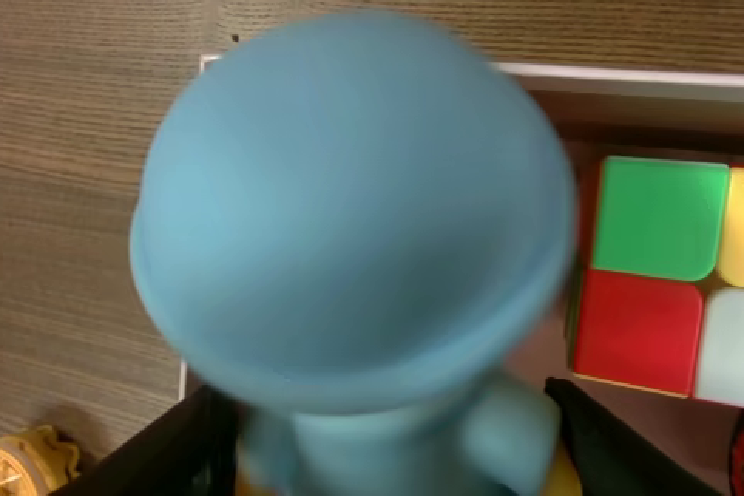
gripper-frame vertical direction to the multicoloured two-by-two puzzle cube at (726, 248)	Up.
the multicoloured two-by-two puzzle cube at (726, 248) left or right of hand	Right.
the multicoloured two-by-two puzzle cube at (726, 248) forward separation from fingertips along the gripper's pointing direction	2.1cm.
